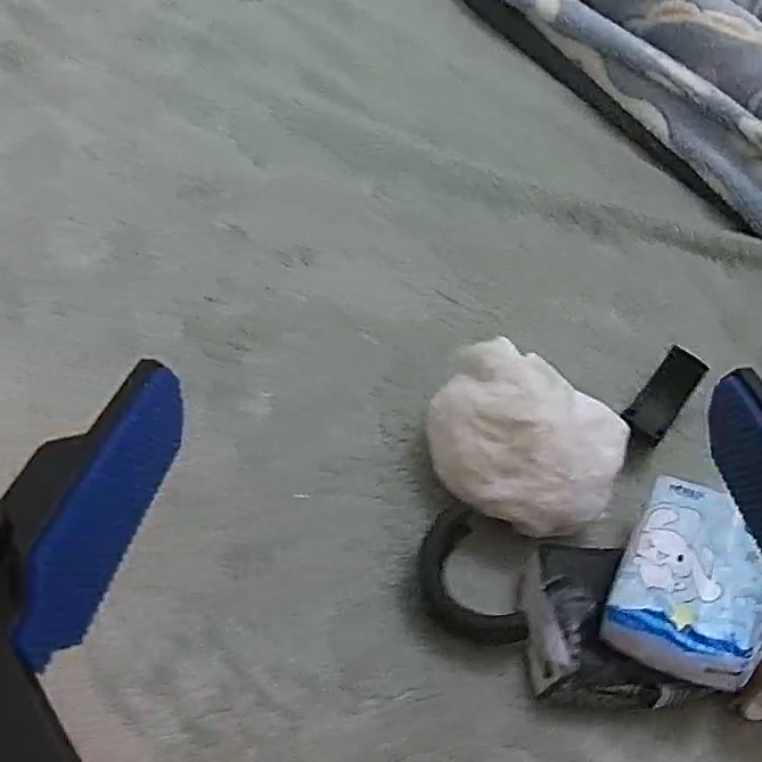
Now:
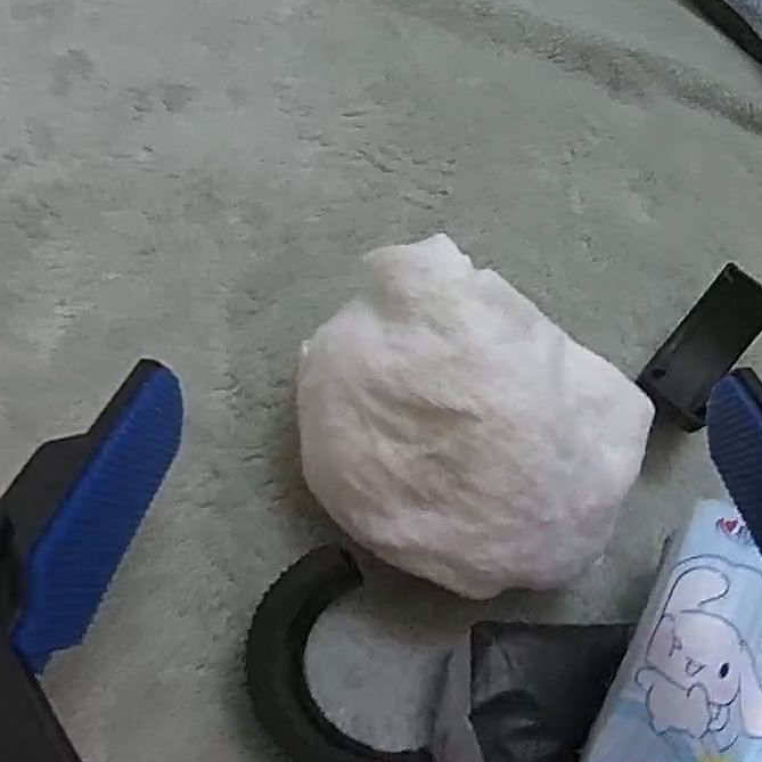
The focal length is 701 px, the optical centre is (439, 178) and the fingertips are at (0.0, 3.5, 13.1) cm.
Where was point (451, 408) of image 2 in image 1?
[522, 420]
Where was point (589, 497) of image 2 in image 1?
[595, 470]
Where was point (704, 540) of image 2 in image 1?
[662, 495]
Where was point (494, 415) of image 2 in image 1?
[544, 423]
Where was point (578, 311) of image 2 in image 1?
[581, 381]
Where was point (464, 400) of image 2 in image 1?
[529, 416]
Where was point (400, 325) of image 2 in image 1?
[489, 382]
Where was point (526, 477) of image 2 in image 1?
[562, 456]
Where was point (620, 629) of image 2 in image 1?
[621, 548]
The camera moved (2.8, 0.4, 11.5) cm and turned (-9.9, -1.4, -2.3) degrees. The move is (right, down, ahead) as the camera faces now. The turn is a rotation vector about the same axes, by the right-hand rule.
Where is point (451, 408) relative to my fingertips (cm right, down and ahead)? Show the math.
Same point in image 1: (522, 420)
Lens distortion: too large to triangulate
Depth by eye ≈ 11.4 cm
Right of the camera ≈ 0.2 cm
Down from the camera ≈ 3.9 cm
Offset = (right, down, depth) − fingertips = (0.2, 3.9, 11.4) − (0.0, 3.5, 13.1) = (0.2, 0.4, -1.7) cm
Between the fingers? yes
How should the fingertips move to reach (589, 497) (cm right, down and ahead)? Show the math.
Same point in image 1: (595, 470)
Lens distortion: too large to triangulate
Depth by eye ≈ 12.1 cm
Right of the camera ≈ 2.8 cm
Down from the camera ≈ 6.0 cm
Offset = (right, down, depth) − fingertips = (2.8, 6.0, 12.1) − (0.0, 3.5, 13.1) = (2.8, 2.5, -1.0) cm
Between the fingers? no
